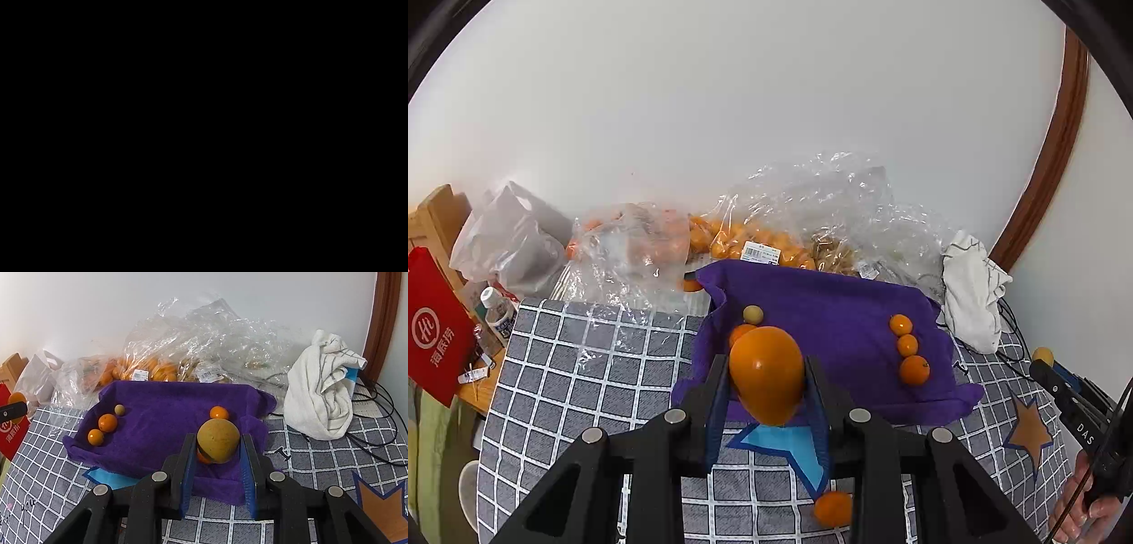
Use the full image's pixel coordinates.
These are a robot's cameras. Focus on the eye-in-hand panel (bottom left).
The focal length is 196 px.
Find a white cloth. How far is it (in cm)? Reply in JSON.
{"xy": [322, 390], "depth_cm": 30.7}
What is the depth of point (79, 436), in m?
0.31
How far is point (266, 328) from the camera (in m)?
0.41
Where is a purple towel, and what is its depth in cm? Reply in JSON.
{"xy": [167, 409], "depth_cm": 39.7}
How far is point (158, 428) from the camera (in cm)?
35.7
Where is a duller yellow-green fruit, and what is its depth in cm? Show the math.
Pixel: (218, 439)
Endpoints: (201, 426), (235, 452)
Size in pixels = √((235 - 201)² + (452 - 426)²) = 43 px
Physical size ≈ 2.6 cm
Depth = focal length × physical size / size in pixels = 196 × 2.6 / 43 = 11.9 cm
